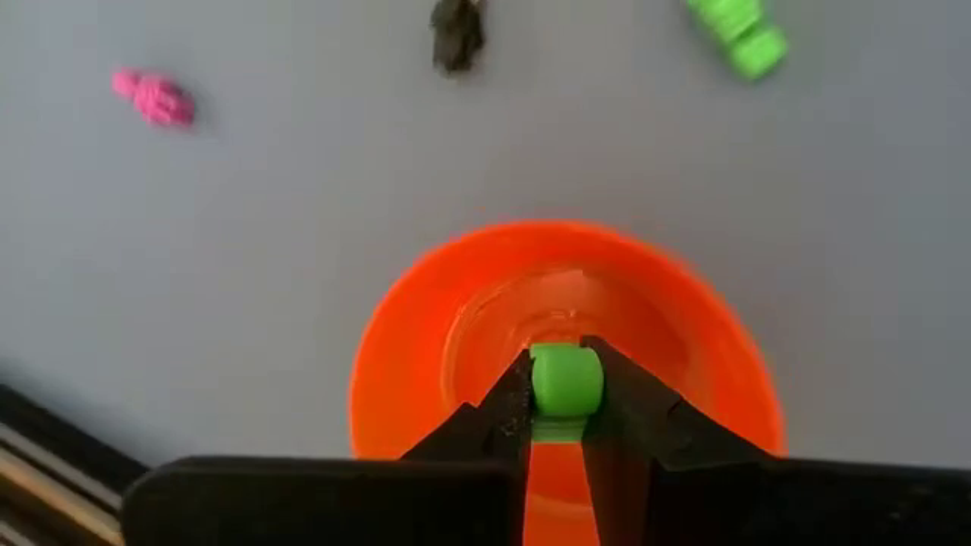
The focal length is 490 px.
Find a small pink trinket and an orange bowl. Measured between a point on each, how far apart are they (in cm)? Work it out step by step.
Small pink trinket: pixel (163, 103), depth: about 20.8 cm
Orange bowl: pixel (531, 281), depth: about 16.1 cm
Gap in the image plane: about 17.1 cm
Depth gap = 20.8 - 16.1 = 4.7 cm
Total distance = sqrt(gap in the image plane^2 + depth gap^2) = sqrt(17.1^2 + 4.7^2) = 17.7 cm
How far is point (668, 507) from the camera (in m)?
0.053
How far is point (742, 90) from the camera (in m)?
0.152
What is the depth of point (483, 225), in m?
0.182
